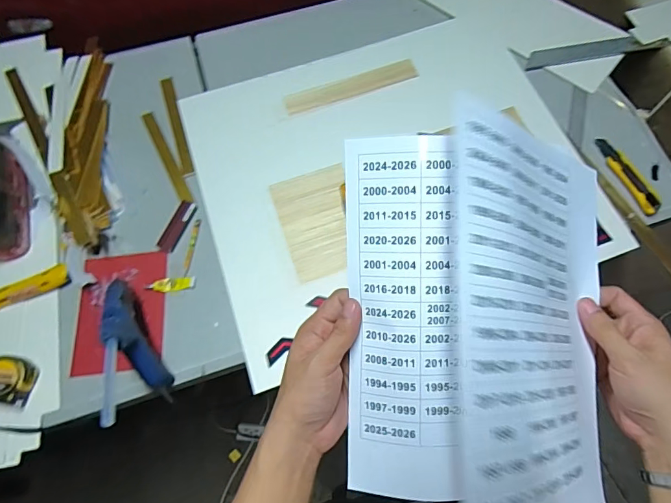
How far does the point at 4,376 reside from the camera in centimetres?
66.8

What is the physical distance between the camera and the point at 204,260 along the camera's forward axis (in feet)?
2.489

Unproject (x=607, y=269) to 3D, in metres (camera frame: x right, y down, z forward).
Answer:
(0.862, 0.057, 1.334)

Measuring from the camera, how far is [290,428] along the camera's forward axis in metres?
0.347

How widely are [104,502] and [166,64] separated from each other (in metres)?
1.151

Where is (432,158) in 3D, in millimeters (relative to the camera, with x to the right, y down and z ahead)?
(76, -73, 340)

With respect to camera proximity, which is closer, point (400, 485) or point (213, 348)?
point (400, 485)

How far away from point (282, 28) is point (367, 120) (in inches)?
11.64

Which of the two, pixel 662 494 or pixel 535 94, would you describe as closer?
pixel 662 494

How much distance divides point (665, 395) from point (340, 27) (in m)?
0.889

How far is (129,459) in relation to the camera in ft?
4.202

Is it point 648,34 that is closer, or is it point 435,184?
point 435,184

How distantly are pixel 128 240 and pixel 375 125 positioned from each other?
0.493 m

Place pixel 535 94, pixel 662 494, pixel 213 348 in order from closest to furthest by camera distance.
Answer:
pixel 662 494
pixel 213 348
pixel 535 94

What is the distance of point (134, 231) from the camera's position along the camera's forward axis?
0.803 m

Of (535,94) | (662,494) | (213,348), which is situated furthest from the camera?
(535,94)

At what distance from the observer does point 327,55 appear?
93.8cm

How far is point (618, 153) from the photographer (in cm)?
75.2

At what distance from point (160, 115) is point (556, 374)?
0.841 metres

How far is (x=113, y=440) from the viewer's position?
128.2 cm

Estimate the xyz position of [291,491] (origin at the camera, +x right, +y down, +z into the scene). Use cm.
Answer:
(-3.3, 18.5, 34.1)

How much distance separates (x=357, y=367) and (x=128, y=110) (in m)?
0.765

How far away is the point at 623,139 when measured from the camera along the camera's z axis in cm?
77.2
